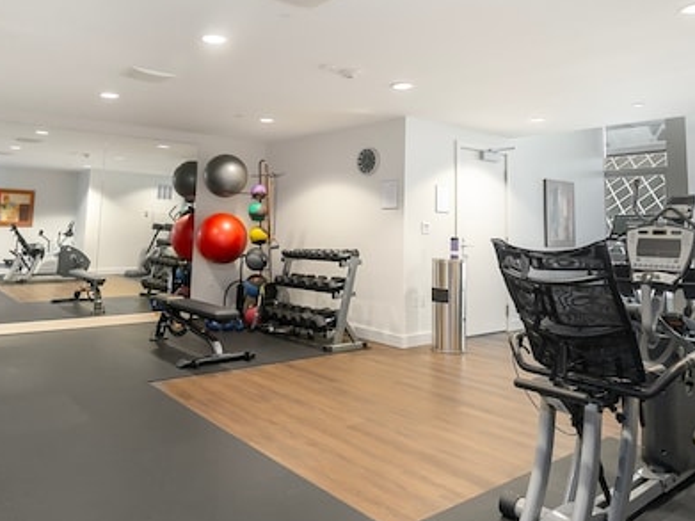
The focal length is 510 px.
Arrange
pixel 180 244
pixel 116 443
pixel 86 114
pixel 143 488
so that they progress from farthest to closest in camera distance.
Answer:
pixel 180 244
pixel 86 114
pixel 116 443
pixel 143 488

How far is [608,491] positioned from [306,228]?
495cm

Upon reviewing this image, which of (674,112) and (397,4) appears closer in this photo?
(397,4)

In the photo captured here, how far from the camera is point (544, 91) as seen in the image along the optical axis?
4672mm

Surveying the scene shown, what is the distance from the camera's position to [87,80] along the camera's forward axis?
4.18 metres

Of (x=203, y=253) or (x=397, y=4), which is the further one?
(x=203, y=253)

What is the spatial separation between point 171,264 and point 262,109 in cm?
277

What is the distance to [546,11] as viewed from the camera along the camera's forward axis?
3027 mm

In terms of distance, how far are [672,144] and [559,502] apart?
663 cm

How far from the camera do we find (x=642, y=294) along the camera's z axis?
8.52 ft

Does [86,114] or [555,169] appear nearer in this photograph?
[86,114]

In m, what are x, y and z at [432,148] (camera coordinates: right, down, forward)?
(0.91, -1.23, 5.83)

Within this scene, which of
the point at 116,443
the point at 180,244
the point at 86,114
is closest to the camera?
the point at 116,443

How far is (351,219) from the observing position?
612 centimetres

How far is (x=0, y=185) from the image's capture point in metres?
6.93

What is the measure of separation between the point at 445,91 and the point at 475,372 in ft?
8.14

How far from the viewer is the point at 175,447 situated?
269 centimetres

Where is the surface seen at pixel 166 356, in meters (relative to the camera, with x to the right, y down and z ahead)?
(-1.75, 0.92, 4.69)

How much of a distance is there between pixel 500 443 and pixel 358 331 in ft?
10.2

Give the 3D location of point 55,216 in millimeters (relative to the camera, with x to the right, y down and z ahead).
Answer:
(-4299, -653, 7063)

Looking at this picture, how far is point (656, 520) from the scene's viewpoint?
2.28m

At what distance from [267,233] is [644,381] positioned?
5057 mm

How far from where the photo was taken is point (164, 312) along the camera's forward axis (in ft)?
17.2
